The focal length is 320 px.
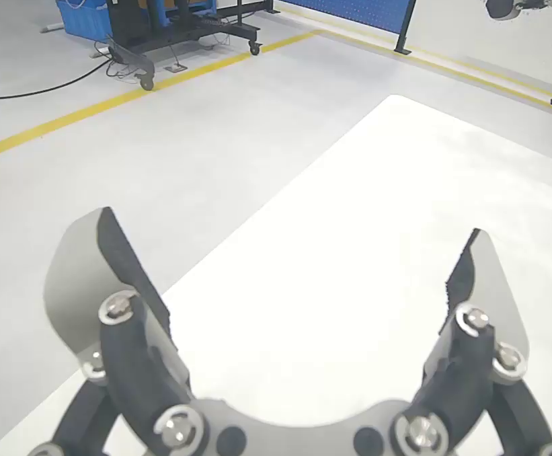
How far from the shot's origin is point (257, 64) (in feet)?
7.738

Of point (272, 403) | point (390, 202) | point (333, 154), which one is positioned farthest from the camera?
point (333, 154)

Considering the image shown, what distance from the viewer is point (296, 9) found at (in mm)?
3294

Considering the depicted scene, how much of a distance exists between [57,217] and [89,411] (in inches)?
53.74

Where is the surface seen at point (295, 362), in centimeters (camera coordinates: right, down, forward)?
(1.8, 12.1, 29.1)

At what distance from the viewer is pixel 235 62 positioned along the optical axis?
2337 millimetres

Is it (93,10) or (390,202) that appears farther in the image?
(93,10)

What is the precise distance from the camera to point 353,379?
28.6cm

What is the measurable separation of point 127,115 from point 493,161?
5.686 ft

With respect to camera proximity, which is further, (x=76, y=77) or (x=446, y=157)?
(x=76, y=77)

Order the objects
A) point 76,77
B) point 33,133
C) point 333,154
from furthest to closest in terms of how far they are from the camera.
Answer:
point 76,77 > point 33,133 > point 333,154

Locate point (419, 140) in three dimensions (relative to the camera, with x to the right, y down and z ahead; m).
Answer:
(0.279, -0.170, 0.598)

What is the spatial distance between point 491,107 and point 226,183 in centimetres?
214.9

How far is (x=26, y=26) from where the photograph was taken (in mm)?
2569

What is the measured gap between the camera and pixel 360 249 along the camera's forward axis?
39.6cm

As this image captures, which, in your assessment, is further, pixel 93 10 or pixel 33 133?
pixel 93 10

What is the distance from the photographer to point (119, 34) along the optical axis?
1.985 m

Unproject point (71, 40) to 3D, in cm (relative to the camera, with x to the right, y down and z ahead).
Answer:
(-153.6, -140.2, 240.8)

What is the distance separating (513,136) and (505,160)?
1.839 m

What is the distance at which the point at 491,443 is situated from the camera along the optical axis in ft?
0.837

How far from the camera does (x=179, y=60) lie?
7.461ft

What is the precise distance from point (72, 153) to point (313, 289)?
1529 millimetres

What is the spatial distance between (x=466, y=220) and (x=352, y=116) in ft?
5.363
